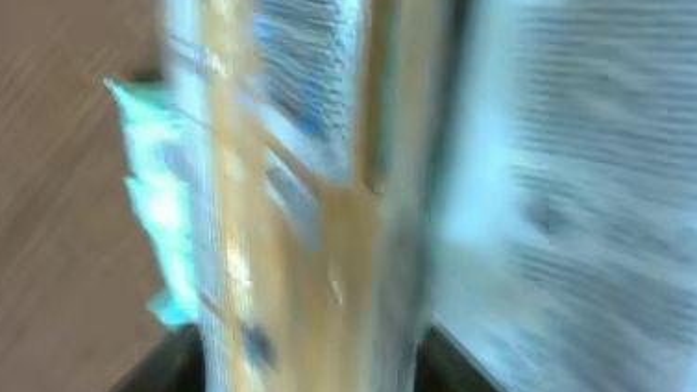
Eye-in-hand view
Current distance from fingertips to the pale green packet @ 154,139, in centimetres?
roughly 10.4 centimetres

